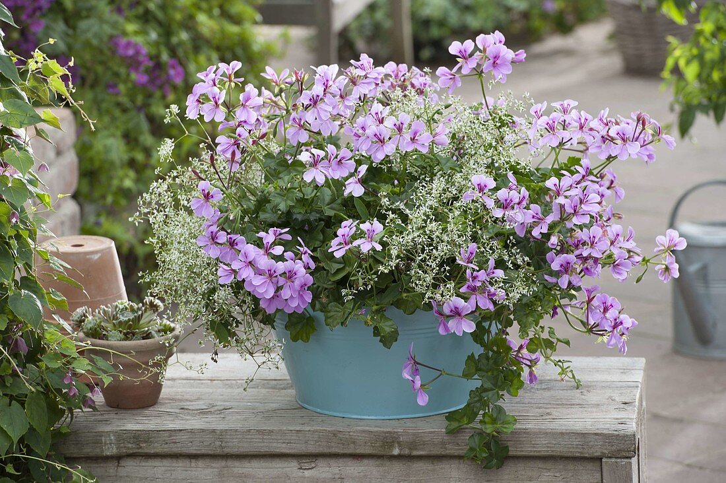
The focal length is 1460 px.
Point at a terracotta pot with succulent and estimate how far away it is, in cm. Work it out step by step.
Position in the image: (129, 348)
Edge pixels: (113, 303), (150, 404)
Size in the image = √((150 − 113)² + (404 − 303)²) = 108 px
Actual size ≈ 17.3 cm
Depth = focal length × actual size / size in the image = 1460 × 17.3 / 108 = 233.9 cm
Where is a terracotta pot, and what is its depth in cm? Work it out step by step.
Position in the image: (133, 369)
Edge pixels: (104, 399), (175, 326)
Size in the image = √((175 − 104)² + (399 − 326)²) = 102 px
Actual size ≈ 16.1 cm
Depth = focal length × actual size / size in the image = 1460 × 16.1 / 102 = 230.5 cm
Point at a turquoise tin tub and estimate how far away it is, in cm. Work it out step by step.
Position in the image: (375, 368)
Edge pixels: (285, 367), (476, 381)
Size in the image = √((476 − 285)² + (381 − 367)²) = 192 px
Actual size ≈ 29.3 cm
Depth = focal length × actual size / size in the image = 1460 × 29.3 / 192 = 222.8 cm
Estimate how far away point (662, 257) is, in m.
2.231
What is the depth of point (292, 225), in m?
2.182
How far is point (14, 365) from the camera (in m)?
2.124
